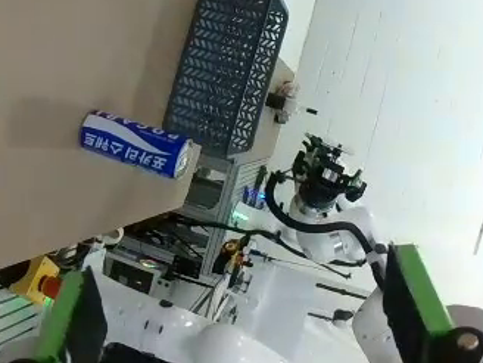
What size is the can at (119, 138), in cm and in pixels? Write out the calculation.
Physical size ≈ 14.2 cm
Edges: (81, 127), (189, 160)
Size in the image = √((189 − 81)² + (160 − 127)²) = 113 px
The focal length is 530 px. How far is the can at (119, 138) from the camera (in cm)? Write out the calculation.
Depth = focal length × physical size ÷ size in the image = 530 × 14.2 ÷ 113 = 66.6 cm
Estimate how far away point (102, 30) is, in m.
0.617
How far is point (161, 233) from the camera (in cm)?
307.9
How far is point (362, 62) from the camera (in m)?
3.865
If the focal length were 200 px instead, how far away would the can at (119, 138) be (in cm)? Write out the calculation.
Depth = focal length × physical size ÷ size in the image = 200 × 14.2 ÷ 113 = 25.1 cm
